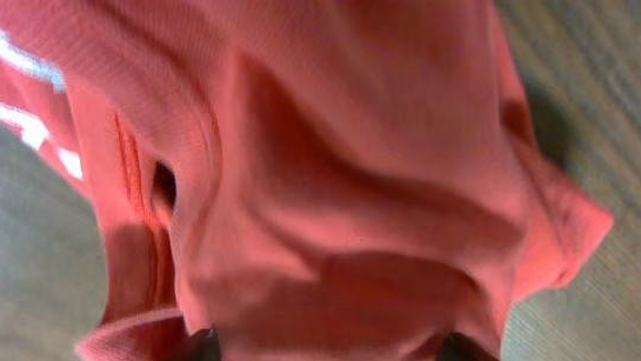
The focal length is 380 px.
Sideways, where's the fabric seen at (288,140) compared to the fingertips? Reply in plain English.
It's 1.0 cm to the left.
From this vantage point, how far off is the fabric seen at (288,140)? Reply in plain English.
It's about 9.5 cm away.
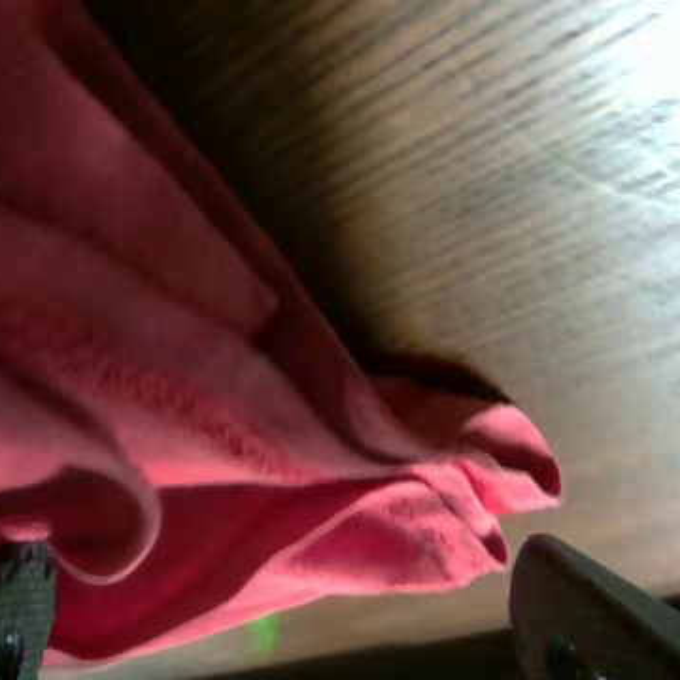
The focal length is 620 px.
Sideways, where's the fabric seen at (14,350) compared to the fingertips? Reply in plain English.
It's 3.3 cm to the left.
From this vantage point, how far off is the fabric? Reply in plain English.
It's about 7.6 cm away.
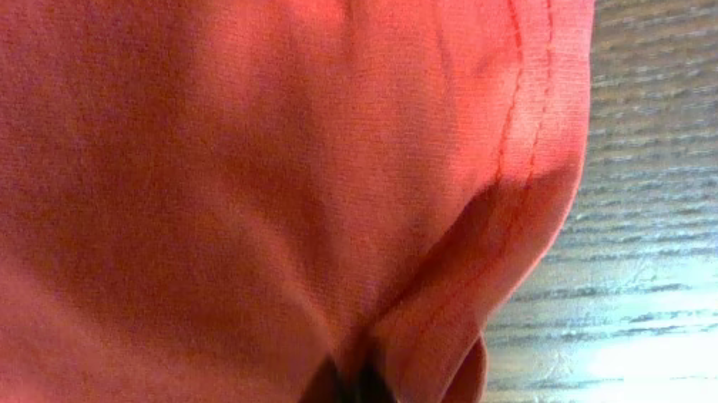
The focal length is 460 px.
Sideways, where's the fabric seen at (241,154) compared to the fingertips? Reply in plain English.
It's 2.1 cm to the left.
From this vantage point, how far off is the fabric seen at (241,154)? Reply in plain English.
It's about 9.3 cm away.
